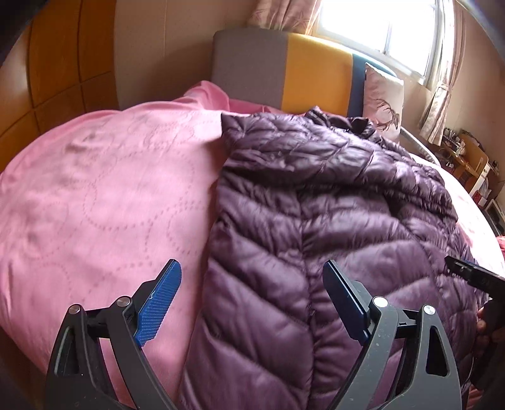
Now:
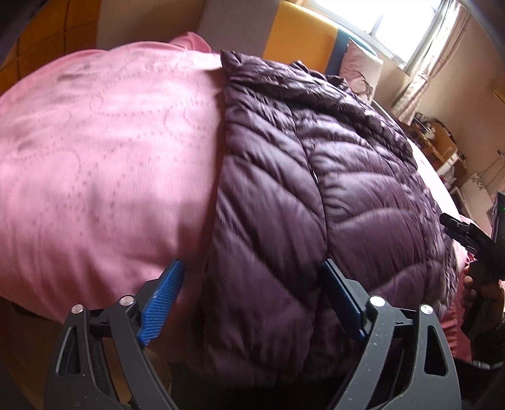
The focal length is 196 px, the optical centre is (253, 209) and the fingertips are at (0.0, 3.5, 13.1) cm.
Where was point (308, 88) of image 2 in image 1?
[322, 162]
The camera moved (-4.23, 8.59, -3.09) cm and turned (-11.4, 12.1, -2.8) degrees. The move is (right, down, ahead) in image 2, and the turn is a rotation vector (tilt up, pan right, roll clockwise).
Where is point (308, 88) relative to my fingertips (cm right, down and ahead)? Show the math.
Same point in image 1: (322, 162)
Lens distortion: too large to triangulate
Depth by eye ≈ 24.3 cm
Right of the camera ≈ 8.2 cm
Down from the camera ≈ -18.2 cm
From the fingertips = (right, down, depth) - fingertips = (8.2, -18.2, 24.3) - (0.0, 3.5, 13.1) = (8.2, -21.7, 11.2) cm
Would the fingertips close on that exact spot? no
